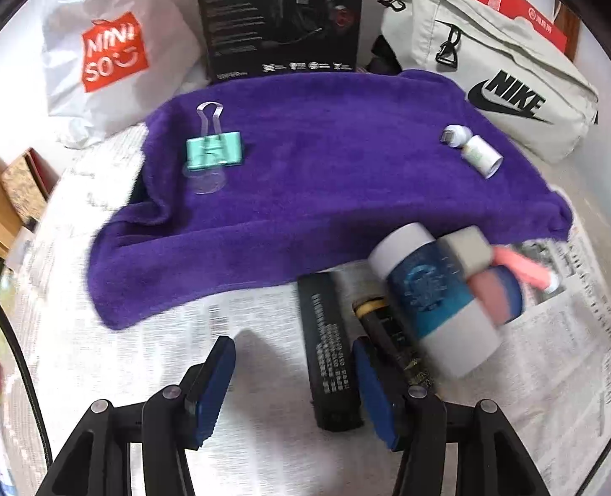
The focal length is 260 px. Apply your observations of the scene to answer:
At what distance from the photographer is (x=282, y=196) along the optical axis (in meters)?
0.168

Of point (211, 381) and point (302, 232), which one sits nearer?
point (211, 381)

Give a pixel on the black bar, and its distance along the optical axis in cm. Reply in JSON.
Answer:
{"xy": [330, 358], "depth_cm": 10.5}

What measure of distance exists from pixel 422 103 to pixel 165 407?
343 mm

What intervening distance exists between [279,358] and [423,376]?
6.9cm

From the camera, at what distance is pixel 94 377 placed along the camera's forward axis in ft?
0.331

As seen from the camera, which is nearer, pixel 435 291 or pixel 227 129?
pixel 435 291

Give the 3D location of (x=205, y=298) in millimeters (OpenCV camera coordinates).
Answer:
(-56, 28, 134)

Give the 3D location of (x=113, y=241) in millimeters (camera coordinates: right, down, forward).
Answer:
(-103, -6, 110)

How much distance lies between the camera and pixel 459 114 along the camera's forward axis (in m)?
0.227

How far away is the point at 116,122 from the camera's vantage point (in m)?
0.242

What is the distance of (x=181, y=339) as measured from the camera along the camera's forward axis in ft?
0.394

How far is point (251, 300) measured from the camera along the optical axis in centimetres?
13.3

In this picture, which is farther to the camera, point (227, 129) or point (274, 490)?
point (227, 129)

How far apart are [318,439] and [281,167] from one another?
0.174 m

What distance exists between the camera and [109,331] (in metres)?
0.118

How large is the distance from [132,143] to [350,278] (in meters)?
0.290

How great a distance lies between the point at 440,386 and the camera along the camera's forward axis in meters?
0.105
